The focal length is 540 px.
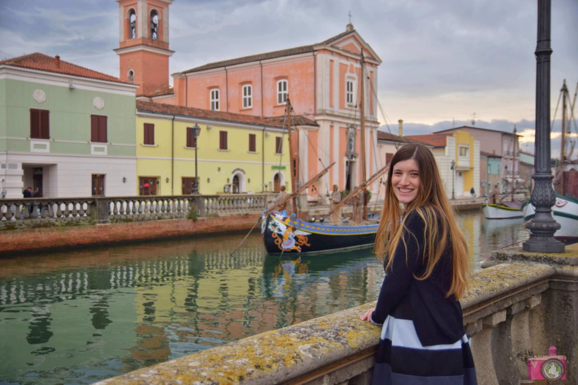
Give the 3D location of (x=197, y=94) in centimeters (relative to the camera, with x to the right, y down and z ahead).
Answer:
(-819, -882, 4834)

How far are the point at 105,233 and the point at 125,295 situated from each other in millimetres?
8325

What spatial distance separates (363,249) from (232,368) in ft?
75.4

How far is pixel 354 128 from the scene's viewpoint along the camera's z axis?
143 feet

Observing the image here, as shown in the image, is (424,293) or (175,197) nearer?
(424,293)

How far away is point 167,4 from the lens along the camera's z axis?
44312mm

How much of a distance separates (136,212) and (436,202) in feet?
73.2

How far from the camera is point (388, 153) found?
4944cm

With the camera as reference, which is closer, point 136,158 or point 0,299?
point 0,299

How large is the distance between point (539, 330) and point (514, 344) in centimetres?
45

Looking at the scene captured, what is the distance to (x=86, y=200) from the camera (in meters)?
21.9

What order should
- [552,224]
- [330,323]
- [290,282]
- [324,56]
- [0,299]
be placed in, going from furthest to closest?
[324,56], [290,282], [0,299], [552,224], [330,323]

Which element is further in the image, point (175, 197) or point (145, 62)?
point (145, 62)

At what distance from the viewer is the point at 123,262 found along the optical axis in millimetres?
18922

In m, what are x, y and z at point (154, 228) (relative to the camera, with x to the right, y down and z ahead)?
(-6.03, 1.63, 24.23)

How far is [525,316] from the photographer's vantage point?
4.50 metres

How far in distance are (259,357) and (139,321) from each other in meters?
10.3

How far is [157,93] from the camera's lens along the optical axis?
4822 centimetres

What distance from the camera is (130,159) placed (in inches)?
1150

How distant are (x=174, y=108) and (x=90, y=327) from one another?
22392 millimetres

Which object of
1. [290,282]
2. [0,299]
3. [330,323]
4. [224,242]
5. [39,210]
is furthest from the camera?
[224,242]

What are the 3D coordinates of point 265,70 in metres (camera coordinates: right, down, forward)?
(-1.92, -9.97, 44.03)

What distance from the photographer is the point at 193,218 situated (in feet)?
85.8
